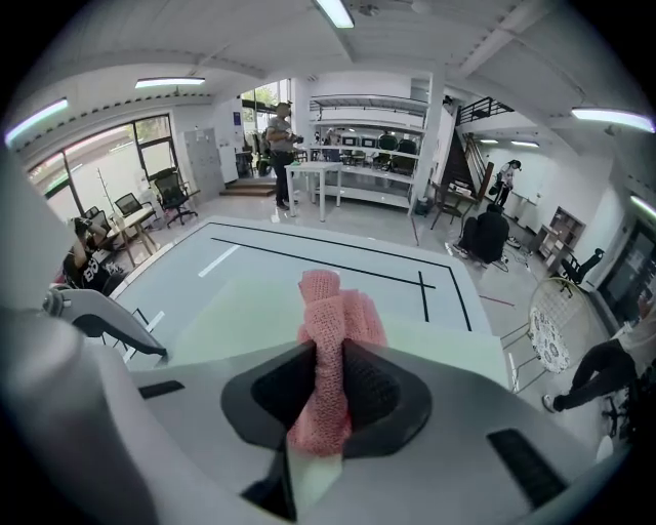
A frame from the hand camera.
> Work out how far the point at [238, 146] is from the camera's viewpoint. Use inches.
137.1
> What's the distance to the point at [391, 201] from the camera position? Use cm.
267.2
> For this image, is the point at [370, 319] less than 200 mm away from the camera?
Yes
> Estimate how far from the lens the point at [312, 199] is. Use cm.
287.3
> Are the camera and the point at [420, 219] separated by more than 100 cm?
Yes
